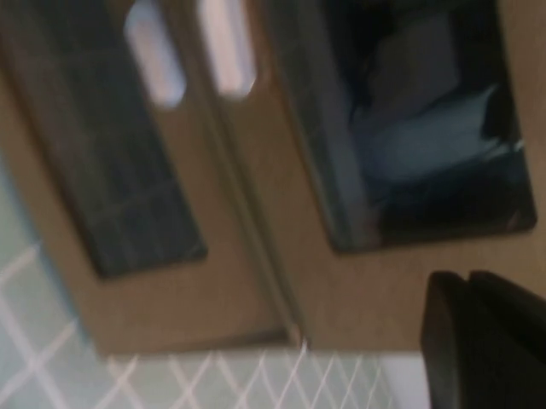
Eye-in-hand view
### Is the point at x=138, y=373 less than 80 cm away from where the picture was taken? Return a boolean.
true

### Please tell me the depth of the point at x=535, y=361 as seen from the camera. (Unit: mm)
around 73 mm

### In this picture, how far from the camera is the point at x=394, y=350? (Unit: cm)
around 22.6 cm

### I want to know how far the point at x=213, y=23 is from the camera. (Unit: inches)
around 7.9 in

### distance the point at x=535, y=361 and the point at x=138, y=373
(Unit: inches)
around 12.3 in

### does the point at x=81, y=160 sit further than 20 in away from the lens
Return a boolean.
false

